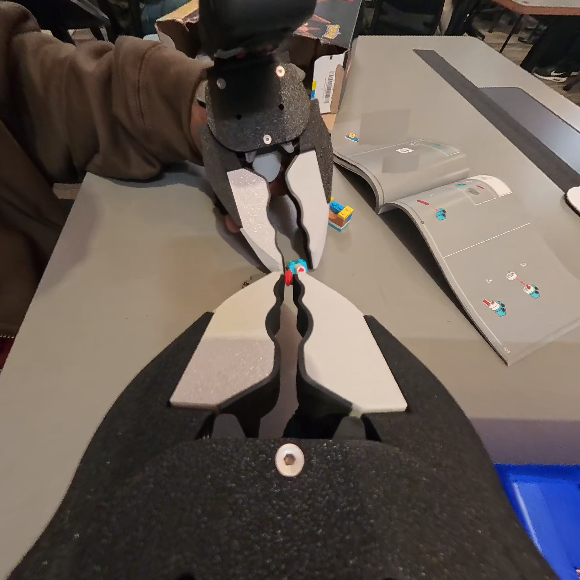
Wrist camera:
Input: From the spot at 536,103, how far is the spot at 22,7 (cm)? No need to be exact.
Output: The distance from the spot at 536,103 to the spot at 22,7 is 70 cm.
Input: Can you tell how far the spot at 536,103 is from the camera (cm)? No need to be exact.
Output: Relative to the camera, the spot at 536,103 sits at a depth of 42 cm.
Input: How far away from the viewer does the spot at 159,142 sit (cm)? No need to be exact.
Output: Judging by eye, the spot at 159,142 is 24 cm from the camera.
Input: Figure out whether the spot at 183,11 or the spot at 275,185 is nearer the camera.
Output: From the camera's viewpoint, the closer of the spot at 275,185 and the spot at 183,11 is the spot at 275,185.
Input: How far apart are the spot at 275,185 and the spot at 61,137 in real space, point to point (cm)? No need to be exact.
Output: Between the spot at 275,185 and the spot at 61,137, the distance is 22 cm.
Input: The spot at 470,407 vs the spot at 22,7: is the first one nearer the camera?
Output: yep
